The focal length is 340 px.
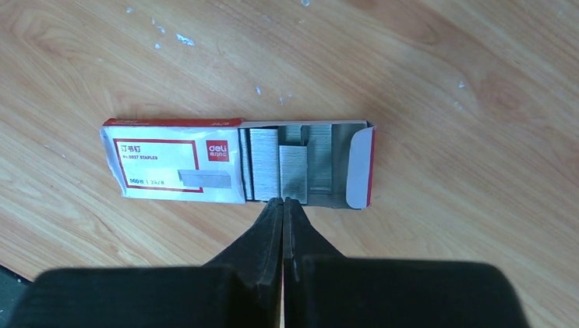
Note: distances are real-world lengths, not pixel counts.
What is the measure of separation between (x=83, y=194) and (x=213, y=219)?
0.079 m

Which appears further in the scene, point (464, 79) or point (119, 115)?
point (119, 115)

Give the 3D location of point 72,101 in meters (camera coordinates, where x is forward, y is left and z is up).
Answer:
(0.165, 0.110, 0.032)

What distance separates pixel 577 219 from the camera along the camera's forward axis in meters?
0.147

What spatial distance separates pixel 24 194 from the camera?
0.648 ft

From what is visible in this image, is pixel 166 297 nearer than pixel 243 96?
Yes

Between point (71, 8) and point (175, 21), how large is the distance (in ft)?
0.163

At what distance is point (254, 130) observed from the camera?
0.145 m

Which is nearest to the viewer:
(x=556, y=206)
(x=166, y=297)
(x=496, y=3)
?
(x=166, y=297)

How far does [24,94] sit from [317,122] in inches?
5.96

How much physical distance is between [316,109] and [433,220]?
7.7 cm

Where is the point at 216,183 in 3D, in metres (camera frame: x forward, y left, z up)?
(0.156, 0.034, -0.009)

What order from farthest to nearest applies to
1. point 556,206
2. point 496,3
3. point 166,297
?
point 556,206
point 496,3
point 166,297

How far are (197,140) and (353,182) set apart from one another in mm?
71

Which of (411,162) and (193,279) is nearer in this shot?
(193,279)

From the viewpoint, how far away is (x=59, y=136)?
0.575 ft

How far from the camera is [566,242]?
153 millimetres

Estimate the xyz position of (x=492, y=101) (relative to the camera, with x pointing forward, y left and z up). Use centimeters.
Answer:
(13.3, -8.0, 2.5)

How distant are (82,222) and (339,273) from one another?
0.699ft

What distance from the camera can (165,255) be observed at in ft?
0.651

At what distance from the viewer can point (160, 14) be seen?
140 millimetres

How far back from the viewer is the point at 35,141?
0.589 feet

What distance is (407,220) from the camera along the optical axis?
16.1 centimetres
